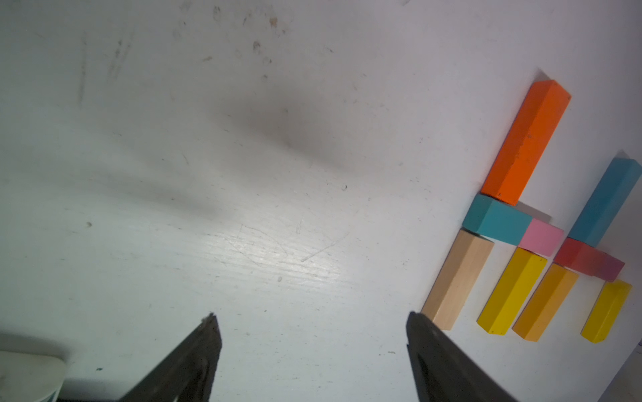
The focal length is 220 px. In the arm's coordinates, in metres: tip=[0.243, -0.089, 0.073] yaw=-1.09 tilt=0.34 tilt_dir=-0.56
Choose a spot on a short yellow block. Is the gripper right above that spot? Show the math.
Short yellow block: pixel (518, 279)
Going straight down, the gripper lands at: (291, 248)
Gap right in the picture: about 0.225 m
Gap up in the picture: about -0.064 m
Picture right, in the arm's axes = (cos(yaw), sin(yaw)) = (cos(-1.09), sin(-1.09)) = (0.462, -0.887)
Picture up, in the arm's axes = (-sin(yaw), cos(yaw)) = (0.887, 0.462)
Move = gap right * picture right + gap up * picture up = 0.225 * (0.462, -0.887) + (-0.064) * (0.887, 0.462) = (0.047, -0.229) m
New position = tip + move = (0.243, -0.089) + (0.047, -0.229) = (0.290, -0.318) m
Length of the move = sqrt(0.047^2 + (-0.229)^2) = 0.234 m
Lined up (within 0.02 m)? 0.234 >= 0.02, so no
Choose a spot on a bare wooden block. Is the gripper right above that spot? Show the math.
Bare wooden block: pixel (469, 253)
Going straight down, the gripper lands at: (291, 248)
Gap right in the picture: about 0.149 m
Gap up in the picture: about -0.022 m
Picture right, in the arm's axes = (cos(yaw), sin(yaw)) = (cos(-1.09), sin(-1.09)) = (0.462, -0.887)
Picture up, in the arm's axes = (-sin(yaw), cos(yaw)) = (0.887, 0.462)
Move = gap right * picture right + gap up * picture up = 0.149 * (0.462, -0.887) + (-0.022) * (0.887, 0.462) = (0.049, -0.142) m
New position = tip + move = (0.243, -0.089) + (0.049, -0.142) = (0.292, -0.231) m
Length of the move = sqrt(0.049^2 + (-0.142)^2) = 0.150 m
Lined up (within 0.02 m)? 0.150 >= 0.02, so no
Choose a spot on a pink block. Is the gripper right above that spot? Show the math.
Pink block: pixel (542, 236)
Going straight down, the gripper lands at: (291, 248)
Gap right in the picture: about 0.238 m
Gap up in the picture: about -0.021 m (measured in the arm's xy plane; from this camera angle, the point appears above the landing spot)
Picture right, in the arm's axes = (cos(yaw), sin(yaw)) = (cos(-1.09), sin(-1.09)) = (0.462, -0.887)
Picture up, in the arm's axes = (-sin(yaw), cos(yaw)) = (0.887, 0.462)
Move = gap right * picture right + gap up * picture up = 0.238 * (0.462, -0.887) + (-0.021) * (0.887, 0.462) = (0.091, -0.221) m
New position = tip + move = (0.243, -0.089) + (0.091, -0.221) = (0.334, -0.310) m
Length of the move = sqrt(0.091^2 + (-0.221)^2) = 0.239 m
Lined up (within 0.02 m)? 0.239 >= 0.02, so no
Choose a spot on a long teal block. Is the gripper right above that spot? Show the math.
Long teal block: pixel (493, 219)
Going straight down, the gripper lands at: (291, 248)
Gap right in the picture: about 0.166 m
Gap up in the picture: about 0.005 m
Picture right, in the arm's axes = (cos(yaw), sin(yaw)) = (cos(-1.09), sin(-1.09)) = (0.462, -0.887)
Picture up, in the arm's axes = (-sin(yaw), cos(yaw)) = (0.887, 0.462)
Move = gap right * picture right + gap up * picture up = 0.166 * (0.462, -0.887) + 0.005 * (0.887, 0.462) = (0.081, -0.145) m
New position = tip + move = (0.243, -0.089) + (0.081, -0.145) = (0.324, -0.234) m
Length of the move = sqrt(0.081^2 + (-0.145)^2) = 0.166 m
Lined up (within 0.02 m)? 0.166 >= 0.02, so no
